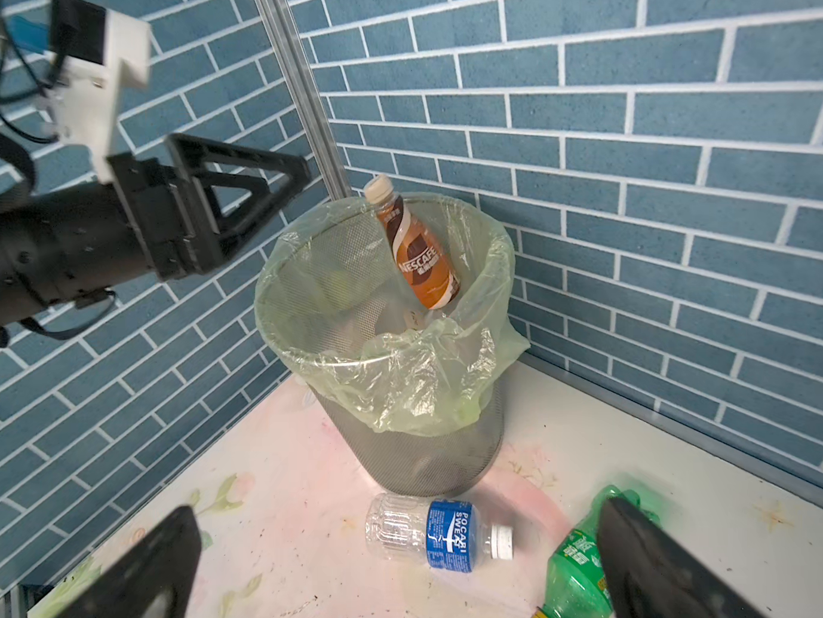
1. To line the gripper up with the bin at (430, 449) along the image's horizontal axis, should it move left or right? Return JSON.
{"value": "right"}
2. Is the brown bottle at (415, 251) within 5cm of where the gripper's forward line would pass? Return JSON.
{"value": false}
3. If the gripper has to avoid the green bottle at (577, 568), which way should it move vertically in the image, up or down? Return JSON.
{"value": "up"}
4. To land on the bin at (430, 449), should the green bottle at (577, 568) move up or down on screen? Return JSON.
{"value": "up"}
